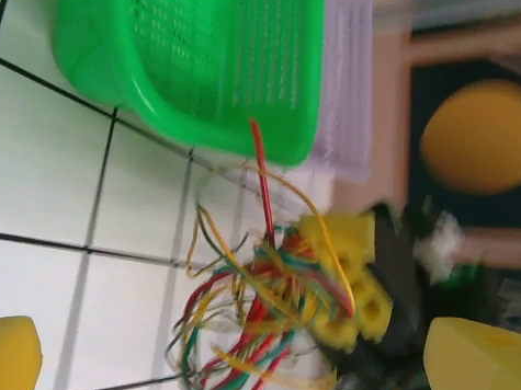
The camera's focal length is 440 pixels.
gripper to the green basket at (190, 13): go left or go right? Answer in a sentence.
In the photo, the green basket is found to the left of the gripper.

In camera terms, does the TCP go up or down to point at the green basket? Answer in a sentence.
In this camera frame, the fingers aim at the green basket once they move up.

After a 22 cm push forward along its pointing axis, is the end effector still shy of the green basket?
Yep.

